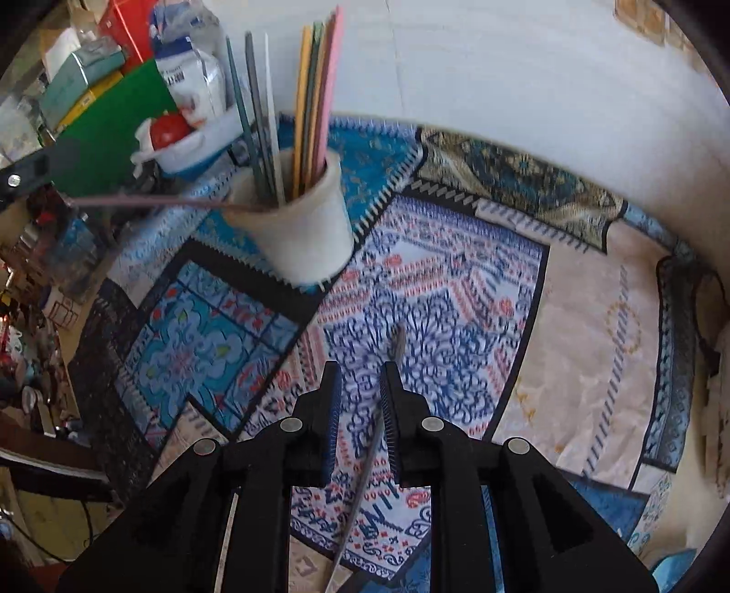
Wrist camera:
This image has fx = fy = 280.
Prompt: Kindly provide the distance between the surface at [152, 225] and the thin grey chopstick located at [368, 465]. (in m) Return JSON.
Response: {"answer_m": 0.423}

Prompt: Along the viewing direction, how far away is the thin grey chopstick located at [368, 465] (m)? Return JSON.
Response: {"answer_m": 0.178}

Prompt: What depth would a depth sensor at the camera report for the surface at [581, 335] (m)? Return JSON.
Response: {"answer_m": 0.189}

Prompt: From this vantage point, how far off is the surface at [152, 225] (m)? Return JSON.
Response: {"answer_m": 0.333}

